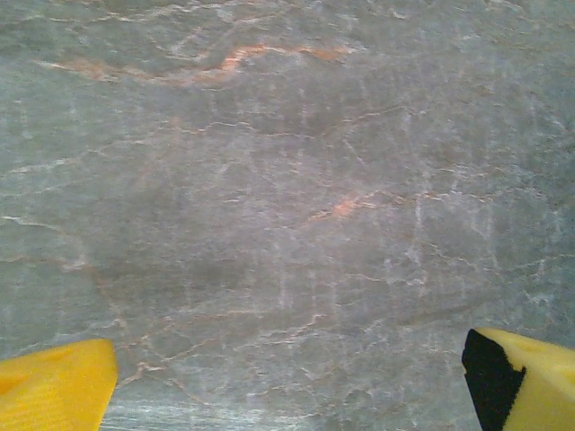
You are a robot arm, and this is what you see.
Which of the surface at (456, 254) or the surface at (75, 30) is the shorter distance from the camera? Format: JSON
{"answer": "surface at (75, 30)"}
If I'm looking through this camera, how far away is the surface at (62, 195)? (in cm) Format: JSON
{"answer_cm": 17.9}
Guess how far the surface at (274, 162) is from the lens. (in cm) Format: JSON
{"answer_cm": 21.6}
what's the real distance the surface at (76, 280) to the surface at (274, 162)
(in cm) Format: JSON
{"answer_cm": 12.6}
